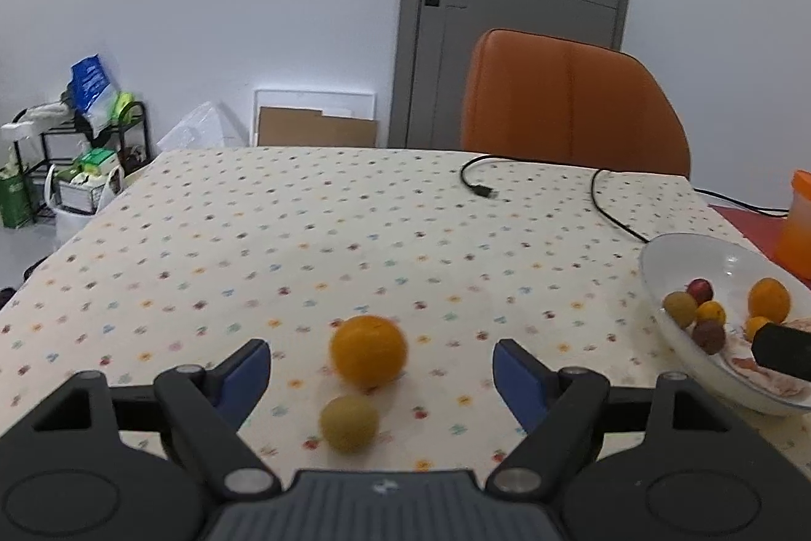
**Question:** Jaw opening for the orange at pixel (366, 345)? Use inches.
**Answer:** 1.5 inches

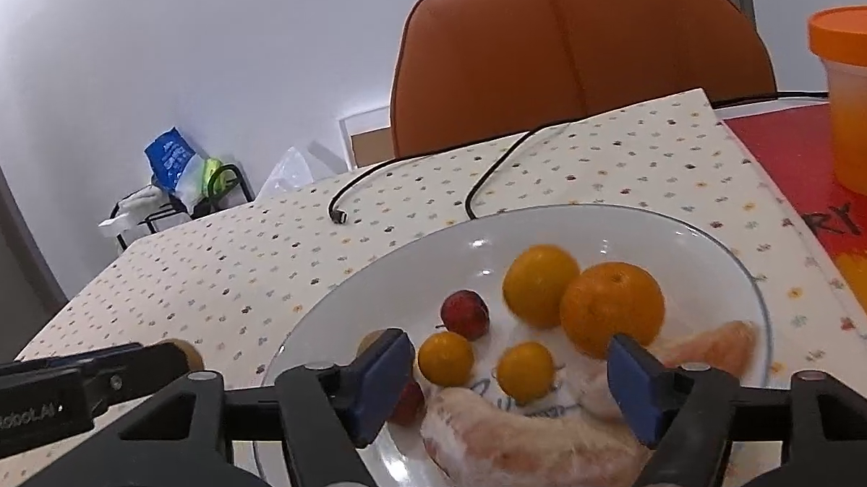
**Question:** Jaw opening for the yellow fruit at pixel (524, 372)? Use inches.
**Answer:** 0.9 inches

